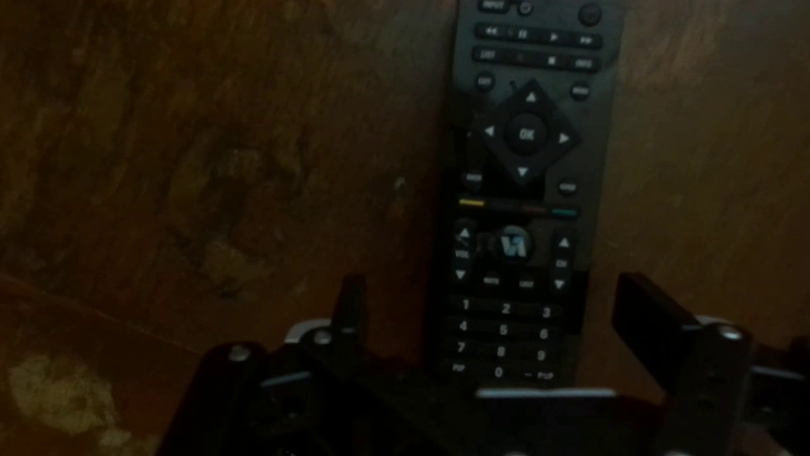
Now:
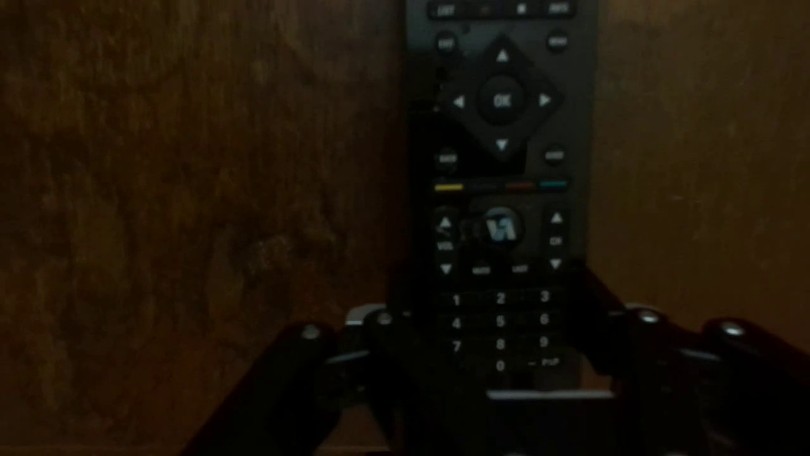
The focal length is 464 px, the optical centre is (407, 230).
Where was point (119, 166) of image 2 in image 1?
[146, 46]
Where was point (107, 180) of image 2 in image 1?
[132, 53]
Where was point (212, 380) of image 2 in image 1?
[146, 259]
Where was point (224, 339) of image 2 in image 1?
[171, 225]
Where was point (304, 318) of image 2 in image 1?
[246, 232]
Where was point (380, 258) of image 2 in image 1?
[331, 202]
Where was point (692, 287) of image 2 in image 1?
[603, 334]
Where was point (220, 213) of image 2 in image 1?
[212, 114]
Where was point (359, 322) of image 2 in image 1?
on the gripper
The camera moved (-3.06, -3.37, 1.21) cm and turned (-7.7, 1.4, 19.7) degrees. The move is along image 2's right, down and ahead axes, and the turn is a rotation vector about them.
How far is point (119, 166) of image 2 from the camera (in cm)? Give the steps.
Same point in image 1: (146, 46)
Lens distortion: small
Without the rotation = (146, 46) rotated by (7.7, -1.4, -19.7) degrees = (56, 78)
Shift in y = 78 − 166 = -88 px
Pixels from centre = 78 − 230 = -152 px
Depth = (focal length × move down − pixels from centre × move ahead) ÷ shift = (464 × (-3.37) − (-152) × 1.21) ÷ (-88) = (-1563.68 − (-183.92)) ÷ (-88) = -1379.76 ÷ (-88) = 15.7 cm
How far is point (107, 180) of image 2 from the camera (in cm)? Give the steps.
Same point in image 1: (132, 53)
Lens distortion: small
Without the rotation = (132, 53) rotated by (7.7, -1.4, -19.7) degrees = (45, 90)
Shift in y = 90 − 180 = -90 px
Pixels from centre = 90 − 230 = -140 px
Depth = (focal length × move down − pixels from centre × move ahead) ÷ shift = (464 × (-3.37) − (-140) × 1.21) ÷ (-90) = (-1563.68 − (-169.4)) ÷ (-90) = -1394.28 ÷ (-90) = 15.5 cm
